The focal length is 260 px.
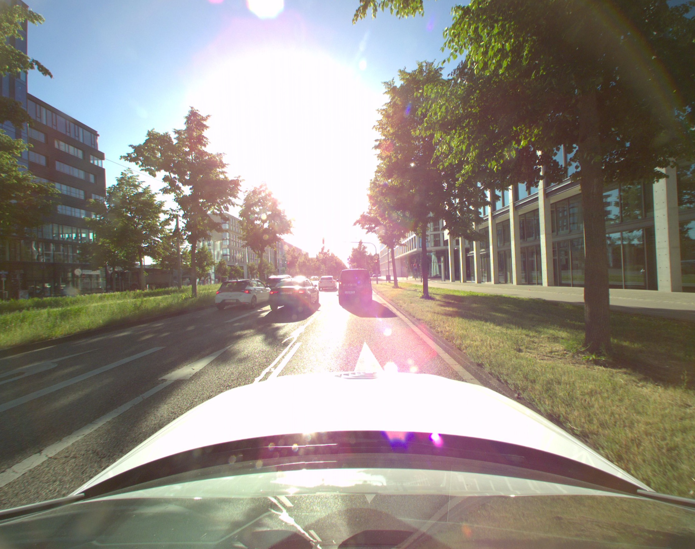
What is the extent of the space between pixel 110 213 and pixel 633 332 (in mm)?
32010

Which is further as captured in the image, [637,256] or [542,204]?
[542,204]

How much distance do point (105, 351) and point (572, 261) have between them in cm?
2612

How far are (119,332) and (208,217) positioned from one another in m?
7.71

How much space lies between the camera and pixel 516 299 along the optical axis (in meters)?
11.6

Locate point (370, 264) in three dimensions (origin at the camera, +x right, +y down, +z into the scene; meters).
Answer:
(5.65, -2.55, 78.71)

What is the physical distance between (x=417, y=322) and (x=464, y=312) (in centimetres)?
212

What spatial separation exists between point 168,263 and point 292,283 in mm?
42461

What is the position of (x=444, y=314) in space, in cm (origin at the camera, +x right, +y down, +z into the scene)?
(294, 129, 828)

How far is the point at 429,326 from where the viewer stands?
22.0 ft

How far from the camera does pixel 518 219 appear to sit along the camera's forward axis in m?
23.2

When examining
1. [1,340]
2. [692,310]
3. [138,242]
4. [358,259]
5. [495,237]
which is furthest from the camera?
[358,259]

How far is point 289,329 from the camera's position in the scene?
7397 millimetres

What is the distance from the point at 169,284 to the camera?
44.2 m

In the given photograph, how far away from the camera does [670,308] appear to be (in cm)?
808

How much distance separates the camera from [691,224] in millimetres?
22717

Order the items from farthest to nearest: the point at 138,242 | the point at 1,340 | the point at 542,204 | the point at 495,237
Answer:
the point at 495,237, the point at 138,242, the point at 542,204, the point at 1,340

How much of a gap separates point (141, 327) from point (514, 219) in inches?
1054

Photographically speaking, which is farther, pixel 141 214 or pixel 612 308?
pixel 141 214

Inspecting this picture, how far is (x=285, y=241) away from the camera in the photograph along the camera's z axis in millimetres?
23475

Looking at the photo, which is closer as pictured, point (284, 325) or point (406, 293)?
point (284, 325)

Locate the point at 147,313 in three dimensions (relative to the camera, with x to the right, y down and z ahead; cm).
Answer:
(-760, 150, 965)

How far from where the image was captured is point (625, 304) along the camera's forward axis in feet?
30.6
